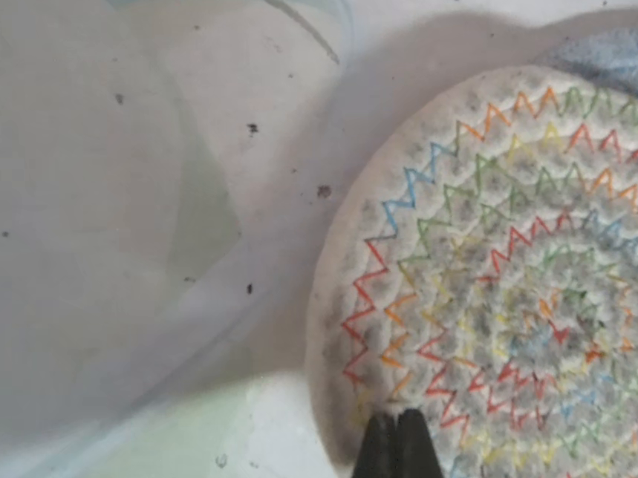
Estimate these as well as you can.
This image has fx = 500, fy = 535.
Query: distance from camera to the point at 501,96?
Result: 9.6 cm or so.
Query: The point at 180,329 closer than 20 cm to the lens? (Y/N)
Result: Y.
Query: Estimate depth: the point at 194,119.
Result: It's about 10.2 cm away.
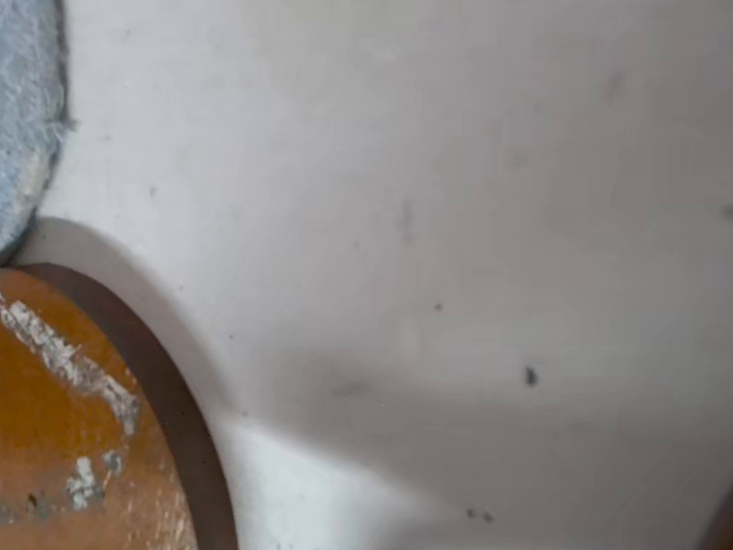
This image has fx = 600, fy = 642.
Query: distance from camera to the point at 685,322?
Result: 8.1 cm or so.
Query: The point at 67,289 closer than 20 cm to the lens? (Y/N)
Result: Y.
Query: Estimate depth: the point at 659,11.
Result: It's about 7.9 cm away.
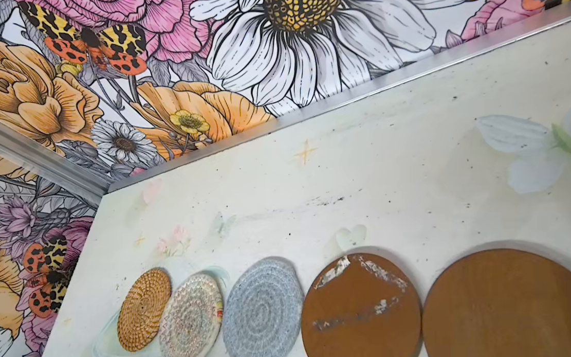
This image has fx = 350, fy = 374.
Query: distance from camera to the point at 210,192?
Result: 52.4 cm or so.
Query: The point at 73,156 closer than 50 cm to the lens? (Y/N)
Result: N.
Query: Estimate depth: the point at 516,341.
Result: It's about 23.1 cm away.
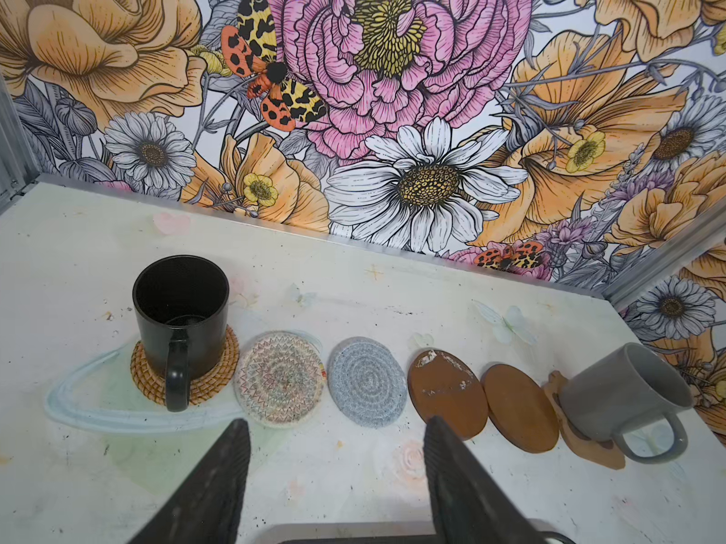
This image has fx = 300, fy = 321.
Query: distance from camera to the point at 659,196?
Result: 61.4 cm or so.
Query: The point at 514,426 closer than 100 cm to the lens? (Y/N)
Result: Y.
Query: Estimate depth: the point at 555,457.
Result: It's about 42.5 cm away.
